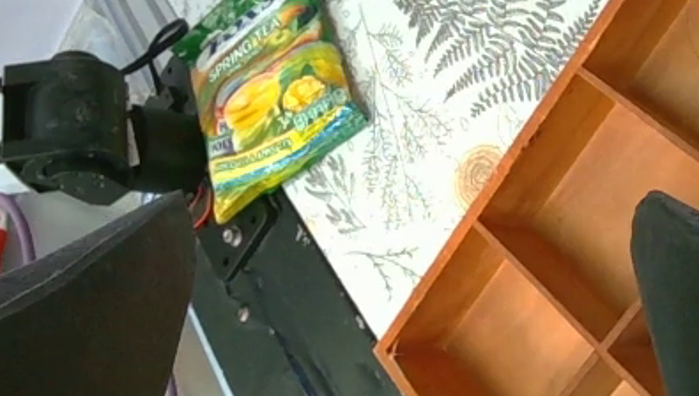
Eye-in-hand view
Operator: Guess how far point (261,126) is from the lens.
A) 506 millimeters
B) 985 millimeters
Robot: A
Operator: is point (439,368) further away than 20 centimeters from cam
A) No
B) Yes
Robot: B
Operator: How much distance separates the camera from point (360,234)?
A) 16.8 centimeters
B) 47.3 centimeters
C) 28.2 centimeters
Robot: B
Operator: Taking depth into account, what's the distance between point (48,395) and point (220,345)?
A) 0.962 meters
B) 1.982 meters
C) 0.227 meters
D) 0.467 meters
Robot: D
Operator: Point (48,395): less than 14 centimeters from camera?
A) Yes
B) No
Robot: A
